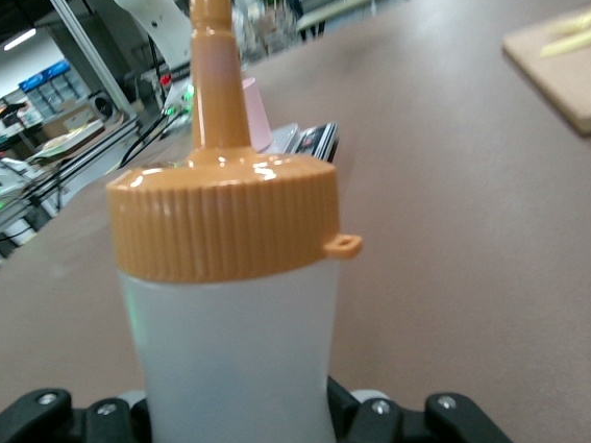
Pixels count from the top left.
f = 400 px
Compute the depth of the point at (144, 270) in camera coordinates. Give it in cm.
About 9.5cm from the camera.
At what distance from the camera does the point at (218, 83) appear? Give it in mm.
Approximately 104mm.
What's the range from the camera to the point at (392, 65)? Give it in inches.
30.4in.
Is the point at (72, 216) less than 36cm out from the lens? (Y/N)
N
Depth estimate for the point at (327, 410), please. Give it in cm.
It's about 11.6cm away.
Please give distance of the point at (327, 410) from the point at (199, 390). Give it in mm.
Close to 39mm.
